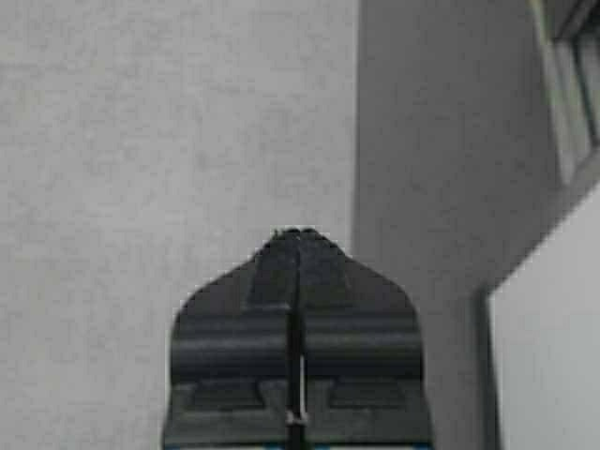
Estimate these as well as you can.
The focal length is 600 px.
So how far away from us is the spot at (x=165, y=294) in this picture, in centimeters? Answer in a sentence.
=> The spot at (x=165, y=294) appears at a camera distance of 107 cm.
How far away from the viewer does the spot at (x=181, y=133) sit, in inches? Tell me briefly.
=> The spot at (x=181, y=133) sits 47 in from the camera.
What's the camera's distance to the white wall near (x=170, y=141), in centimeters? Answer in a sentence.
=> From the viewpoint of this photo, the white wall near (x=170, y=141) is 118 cm away.
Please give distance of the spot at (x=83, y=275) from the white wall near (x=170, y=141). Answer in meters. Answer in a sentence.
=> Taking depth into account, the spot at (x=83, y=275) and the white wall near (x=170, y=141) are 0.30 m apart.
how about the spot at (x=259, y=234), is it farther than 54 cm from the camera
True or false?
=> True.
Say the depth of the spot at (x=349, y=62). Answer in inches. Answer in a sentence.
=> From where the picture was taken, the spot at (x=349, y=62) is about 51 in away.
